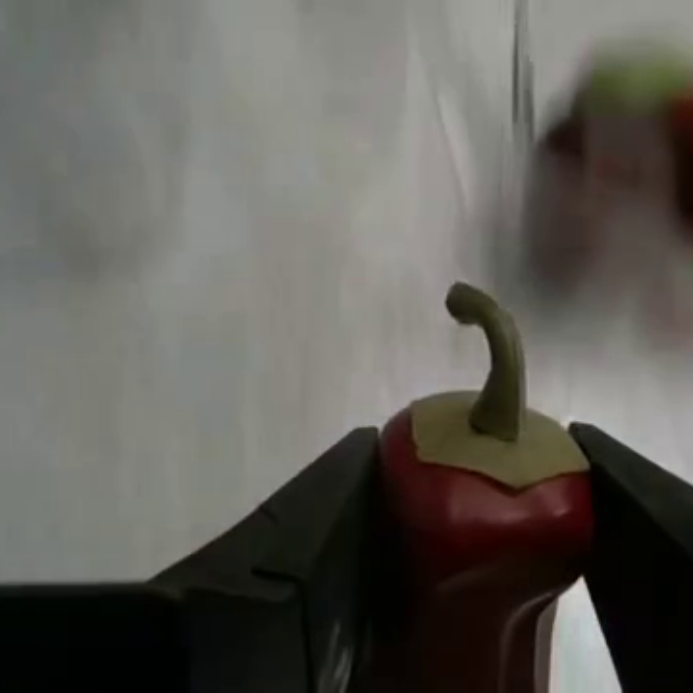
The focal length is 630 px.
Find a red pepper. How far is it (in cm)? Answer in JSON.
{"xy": [486, 478], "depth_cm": 8.5}
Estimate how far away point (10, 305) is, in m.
0.250
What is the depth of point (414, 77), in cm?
30.5
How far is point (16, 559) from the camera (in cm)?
21.5
